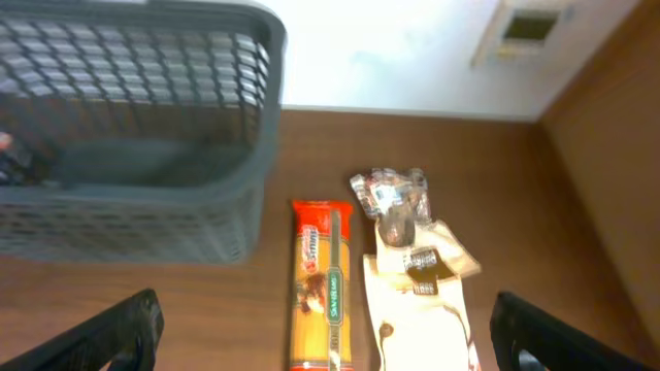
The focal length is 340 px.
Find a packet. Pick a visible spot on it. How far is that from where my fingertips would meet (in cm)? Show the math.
Where the fingertips would meet: pixel (326, 307), depth ≈ 9.5 cm
Packet: pixel (322, 317), depth ≈ 46.2 cm
Forward = object depth − fingertip depth = 46.2 − 9.5 = 36.7 cm
Right of the fingertips ≈ -0.6 cm
Down from the fingertips ≈ 15.0 cm
Distance = √(forward² + right² + down²) = √(36.7² + (-0.6)² + 15.0²) = 39.7 cm
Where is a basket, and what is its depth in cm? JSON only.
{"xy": [140, 81], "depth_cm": 50.6}
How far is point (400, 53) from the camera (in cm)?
61.9
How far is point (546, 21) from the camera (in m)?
0.557
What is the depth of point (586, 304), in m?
0.536
